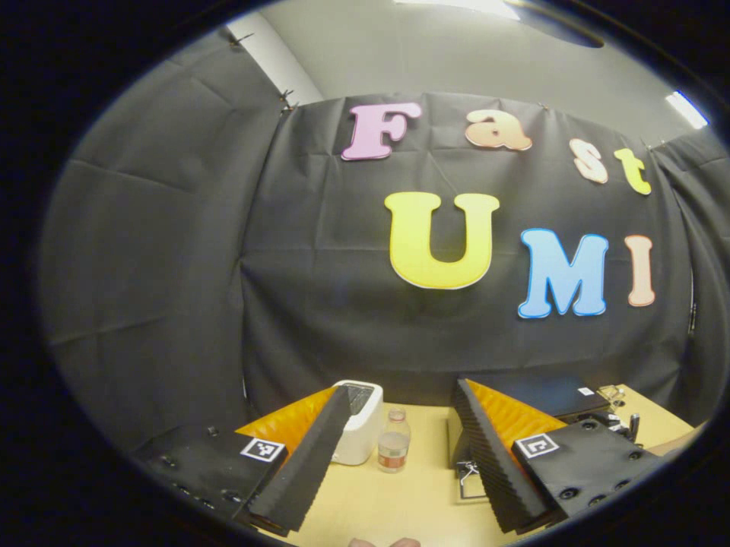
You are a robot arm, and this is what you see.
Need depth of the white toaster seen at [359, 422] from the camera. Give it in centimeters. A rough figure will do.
40 cm
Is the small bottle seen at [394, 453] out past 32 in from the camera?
Nope
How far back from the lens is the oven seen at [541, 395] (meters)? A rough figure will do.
0.37 m
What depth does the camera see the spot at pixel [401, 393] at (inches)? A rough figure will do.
28 in
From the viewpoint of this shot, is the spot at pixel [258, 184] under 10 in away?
Nope
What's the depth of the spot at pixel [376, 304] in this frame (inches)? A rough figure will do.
29 in
